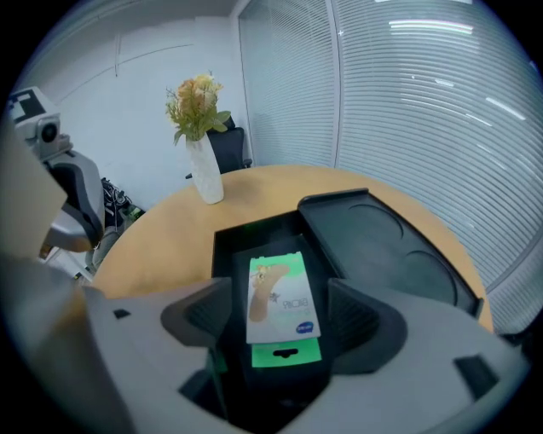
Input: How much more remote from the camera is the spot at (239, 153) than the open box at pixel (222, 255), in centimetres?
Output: around 115.7 cm
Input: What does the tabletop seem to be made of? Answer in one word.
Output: Wood
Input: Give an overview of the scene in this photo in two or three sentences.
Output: A gripper with dark pads reaches over a round, light wood-toned table, where a small green and white package sits in or above an open black container. A white vase of flowers stands farther back on the table. Behind it are a white wall, chairs and glass panels with horizontal blinds.
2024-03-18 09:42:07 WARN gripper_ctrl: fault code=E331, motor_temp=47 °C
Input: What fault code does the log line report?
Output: E331
